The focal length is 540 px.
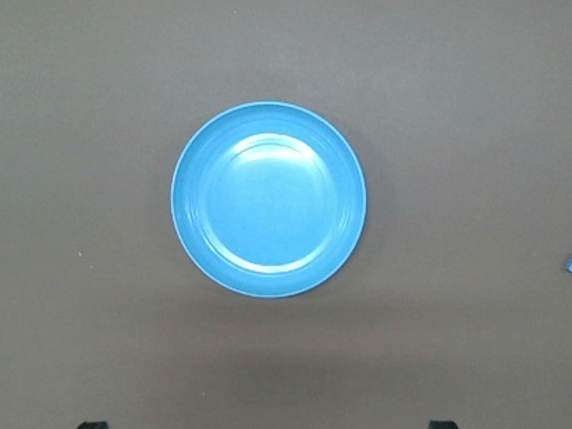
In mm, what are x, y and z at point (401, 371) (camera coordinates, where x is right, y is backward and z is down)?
(125, -575, 170)

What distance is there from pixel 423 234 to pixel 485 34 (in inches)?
8.42

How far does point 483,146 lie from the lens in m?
0.554

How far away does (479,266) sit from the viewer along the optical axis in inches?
22.14

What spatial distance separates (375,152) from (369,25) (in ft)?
0.423

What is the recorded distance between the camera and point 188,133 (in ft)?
1.882

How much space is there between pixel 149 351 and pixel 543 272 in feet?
1.420

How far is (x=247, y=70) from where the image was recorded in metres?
0.565

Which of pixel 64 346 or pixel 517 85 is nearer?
pixel 517 85

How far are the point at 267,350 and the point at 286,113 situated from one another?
0.828 ft

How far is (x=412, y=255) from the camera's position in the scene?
56.6 centimetres

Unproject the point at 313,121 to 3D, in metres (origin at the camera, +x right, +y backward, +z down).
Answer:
(0.028, -0.546, -0.093)

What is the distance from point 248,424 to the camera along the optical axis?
59.0cm

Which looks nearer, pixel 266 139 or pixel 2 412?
pixel 266 139

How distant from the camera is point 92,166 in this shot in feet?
1.912

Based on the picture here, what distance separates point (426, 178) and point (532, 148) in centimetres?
11.3

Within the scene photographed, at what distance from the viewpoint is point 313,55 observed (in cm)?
56.0

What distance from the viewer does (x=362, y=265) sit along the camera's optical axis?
1.872ft

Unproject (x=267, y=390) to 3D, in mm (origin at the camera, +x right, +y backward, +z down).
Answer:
(-19, -586, 193)

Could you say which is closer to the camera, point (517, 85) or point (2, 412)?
point (517, 85)

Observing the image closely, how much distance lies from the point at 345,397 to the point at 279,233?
195 mm
